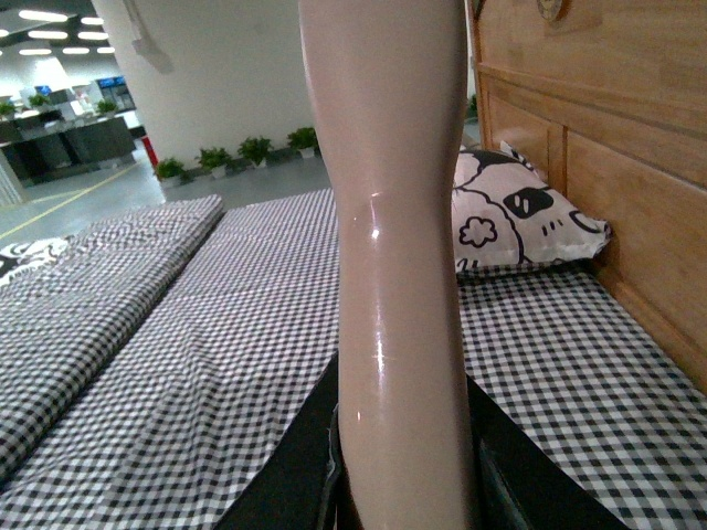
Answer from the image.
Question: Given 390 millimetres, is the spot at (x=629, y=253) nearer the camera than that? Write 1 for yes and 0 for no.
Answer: 0

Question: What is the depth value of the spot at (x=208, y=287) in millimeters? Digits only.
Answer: 1138

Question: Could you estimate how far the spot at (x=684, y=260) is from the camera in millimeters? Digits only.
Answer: 568

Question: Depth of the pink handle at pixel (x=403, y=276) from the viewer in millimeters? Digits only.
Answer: 82

